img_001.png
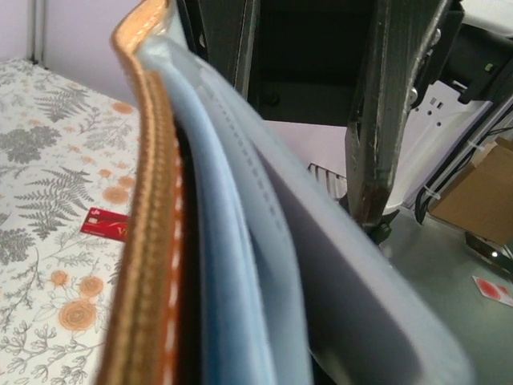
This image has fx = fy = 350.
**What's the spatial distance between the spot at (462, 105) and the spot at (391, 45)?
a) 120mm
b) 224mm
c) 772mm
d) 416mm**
d

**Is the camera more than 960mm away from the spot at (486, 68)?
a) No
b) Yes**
a

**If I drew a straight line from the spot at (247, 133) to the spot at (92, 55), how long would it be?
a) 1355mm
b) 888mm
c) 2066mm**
b

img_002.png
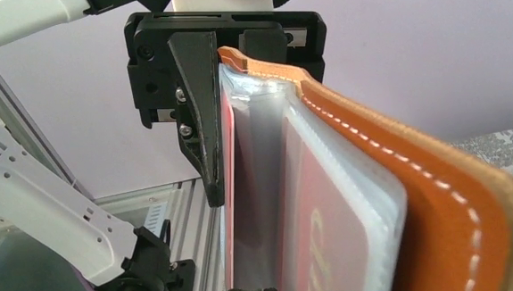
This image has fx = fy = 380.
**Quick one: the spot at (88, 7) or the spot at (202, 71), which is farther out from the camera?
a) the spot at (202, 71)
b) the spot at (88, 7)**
b

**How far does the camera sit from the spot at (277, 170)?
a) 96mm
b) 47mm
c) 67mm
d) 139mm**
a

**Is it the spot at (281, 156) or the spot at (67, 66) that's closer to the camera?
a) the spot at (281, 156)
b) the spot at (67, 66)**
a

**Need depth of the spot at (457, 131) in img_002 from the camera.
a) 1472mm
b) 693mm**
b

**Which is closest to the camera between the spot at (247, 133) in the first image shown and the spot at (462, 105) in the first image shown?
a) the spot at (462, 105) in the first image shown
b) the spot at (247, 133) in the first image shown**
b

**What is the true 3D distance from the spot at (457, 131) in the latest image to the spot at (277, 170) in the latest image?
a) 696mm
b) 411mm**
a

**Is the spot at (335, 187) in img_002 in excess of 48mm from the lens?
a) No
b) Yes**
b

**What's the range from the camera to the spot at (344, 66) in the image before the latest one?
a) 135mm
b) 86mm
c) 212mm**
a

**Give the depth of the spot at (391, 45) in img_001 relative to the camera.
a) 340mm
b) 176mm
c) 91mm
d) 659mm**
c

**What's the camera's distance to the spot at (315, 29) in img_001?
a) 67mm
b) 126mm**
b

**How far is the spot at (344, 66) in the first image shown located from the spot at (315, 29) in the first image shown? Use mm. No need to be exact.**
18mm.

